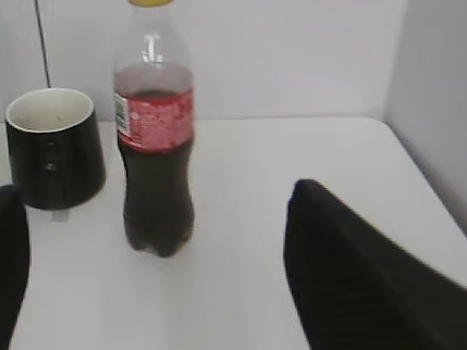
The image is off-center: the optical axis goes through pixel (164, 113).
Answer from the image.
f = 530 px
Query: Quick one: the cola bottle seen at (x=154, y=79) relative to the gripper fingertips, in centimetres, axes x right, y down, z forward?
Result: (-0.6, -4.8, 23.6)
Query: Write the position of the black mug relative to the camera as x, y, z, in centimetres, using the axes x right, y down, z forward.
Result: (-9.3, 2.7, 45.5)
